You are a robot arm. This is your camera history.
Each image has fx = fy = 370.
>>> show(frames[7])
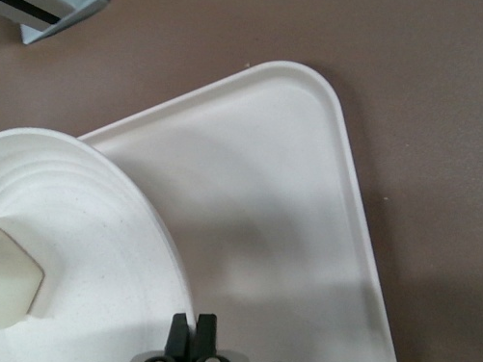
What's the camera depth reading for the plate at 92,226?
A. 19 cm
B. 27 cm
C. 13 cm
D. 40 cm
A.
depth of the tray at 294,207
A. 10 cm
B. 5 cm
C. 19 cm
C.
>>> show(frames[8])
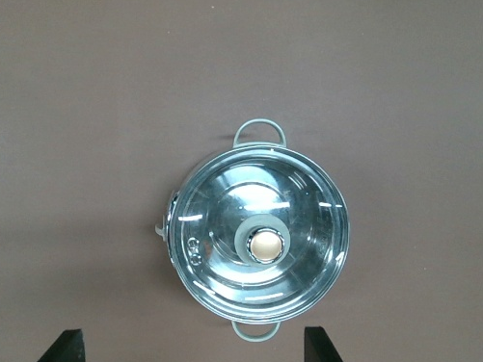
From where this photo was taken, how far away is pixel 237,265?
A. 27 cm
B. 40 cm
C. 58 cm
C.
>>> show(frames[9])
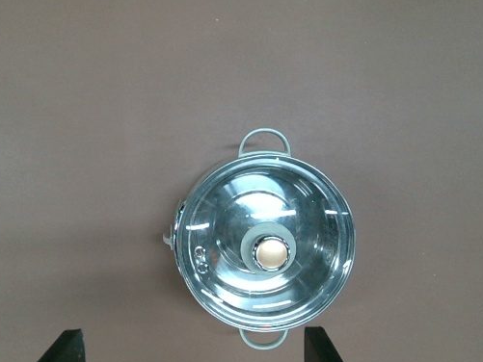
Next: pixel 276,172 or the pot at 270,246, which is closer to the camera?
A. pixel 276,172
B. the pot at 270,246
B.
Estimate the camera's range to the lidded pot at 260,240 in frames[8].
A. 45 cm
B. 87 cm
A.
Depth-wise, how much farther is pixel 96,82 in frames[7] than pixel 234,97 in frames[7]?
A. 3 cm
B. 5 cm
B.
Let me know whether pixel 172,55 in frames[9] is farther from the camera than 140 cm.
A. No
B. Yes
A.
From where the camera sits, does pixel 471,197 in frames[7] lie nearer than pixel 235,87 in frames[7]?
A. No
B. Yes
B.
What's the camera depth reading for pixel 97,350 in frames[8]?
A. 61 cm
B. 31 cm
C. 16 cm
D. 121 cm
A.
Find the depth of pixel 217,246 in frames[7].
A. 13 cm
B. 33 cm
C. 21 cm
C.
